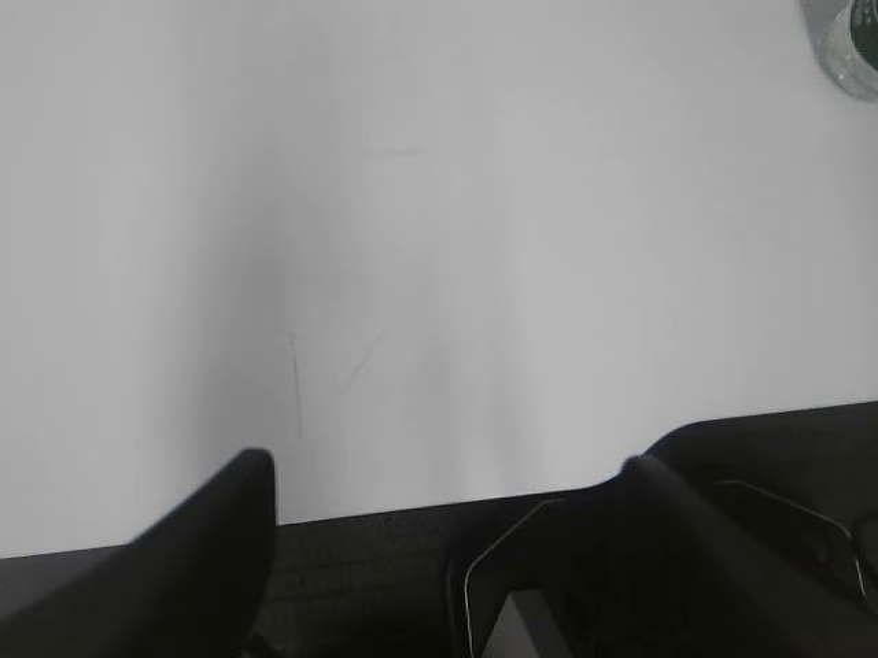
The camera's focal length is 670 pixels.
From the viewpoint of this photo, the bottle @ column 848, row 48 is 352 millimetres away.
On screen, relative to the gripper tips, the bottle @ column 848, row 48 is higher.
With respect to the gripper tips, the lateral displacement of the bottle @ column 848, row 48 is 208 millimetres to the right.
